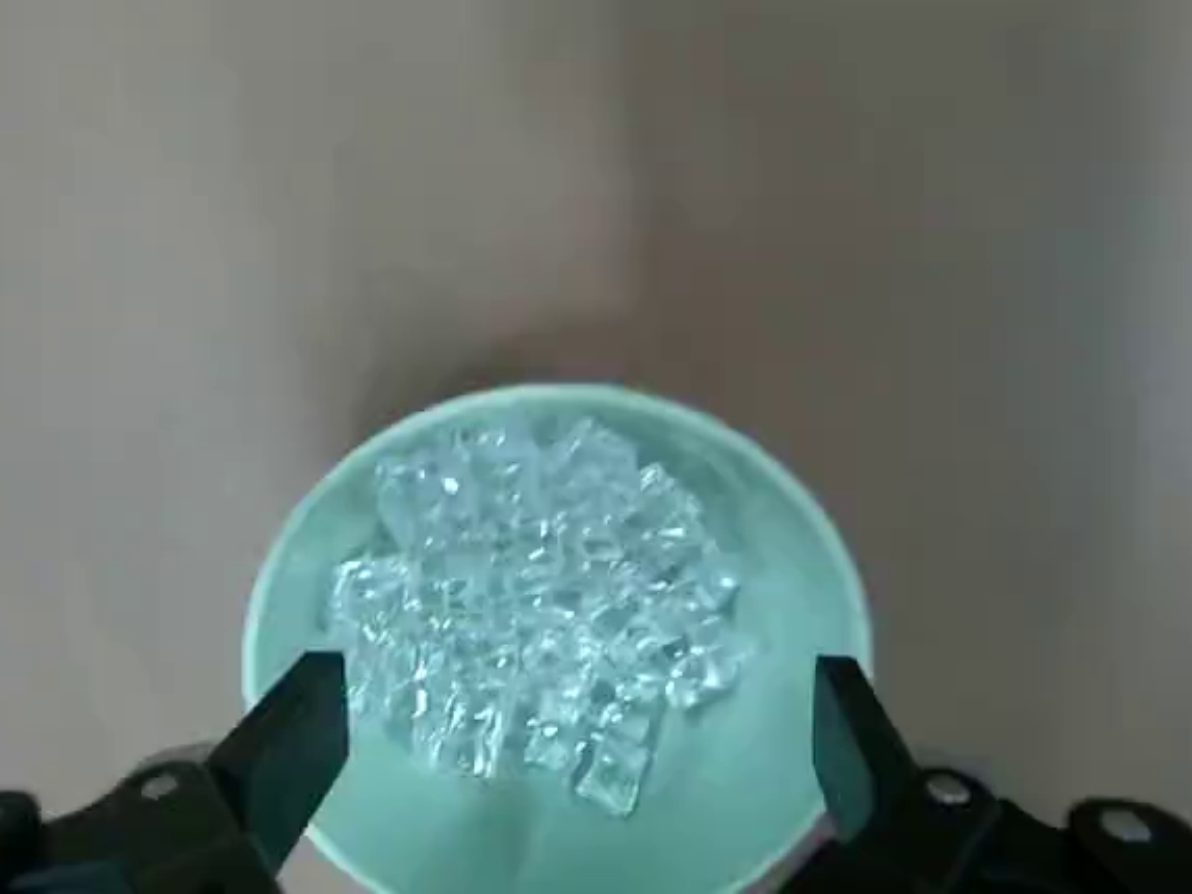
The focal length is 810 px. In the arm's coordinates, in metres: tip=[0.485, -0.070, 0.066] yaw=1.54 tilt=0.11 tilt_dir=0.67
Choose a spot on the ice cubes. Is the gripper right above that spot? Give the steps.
Ice cubes: pixel (539, 583)
Going straight down, the gripper lands at: (584, 564)
Gap right in the picture ≈ -0.011 m
Gap up in the picture ≈ -0.005 m
Picture right, in the arm's axes = (cos(yaw), sin(yaw)) = (cos(1.54), sin(1.54)) = (0.031, 1.000)
Picture up, in the arm's axes = (-sin(yaw), cos(yaw)) = (-1.000, 0.031)
Move = gap right × picture right + gap up × picture up = -0.011 × (0.031, 1.000) + (-0.005) × (-1.000, 0.031) = (0.005, -0.011) m
New position = tip + move = (0.485, -0.070) + (0.005, -0.011) = (0.490, -0.081) m
Distance to move = √(0.005² + (-0.011)²) = 0.012 m
Lined up (within 0.02 m)? 0.012 < 0.02, so yes
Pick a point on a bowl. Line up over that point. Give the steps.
Bowl: pixel (789, 809)
Going straight down, the gripper lands at: (584, 564)
Gap right in the picture ≈ 0.045 m
Gap up in the picture ≈ -0.045 m
Picture right, in the arm's axes = (cos(yaw), sin(yaw)) = (cos(1.54), sin(1.54)) = (0.031, 1.000)
Picture up, in the arm's axes = (-sin(yaw), cos(yaw)) = (-1.000, 0.031)
Move = gap right × picture right + gap up × picture up = 0.045 × (0.031, 1.000) + (-0.045) × (-1.000, 0.031) = (0.046, 0.044) m
New position = tip + move = (0.485, -0.070) + (0.046, 0.044) = (0.531, -0.026) m
Distance to move = √(0.046² + 0.044²) = 0.064 m
Lined up already (within 0.02 m)? 0.064 ≥ 0.02, so no
